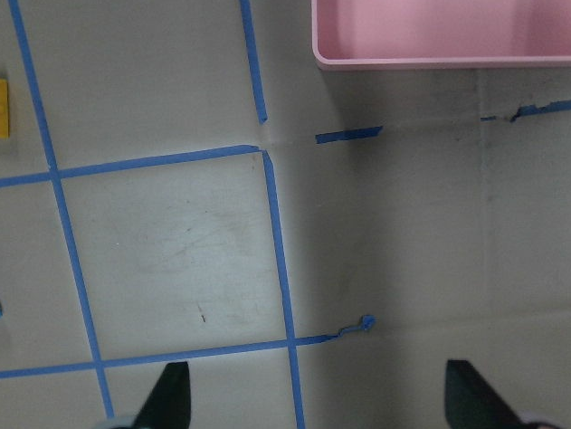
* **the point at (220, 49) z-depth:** 45.7 centimeters.
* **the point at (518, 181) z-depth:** 48.2 centimeters.
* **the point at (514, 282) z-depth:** 50.6 centimeters.
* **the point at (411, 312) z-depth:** 51.3 centimeters.
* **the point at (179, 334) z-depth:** 52.0 centimeters.
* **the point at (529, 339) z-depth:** 51.9 centimeters.
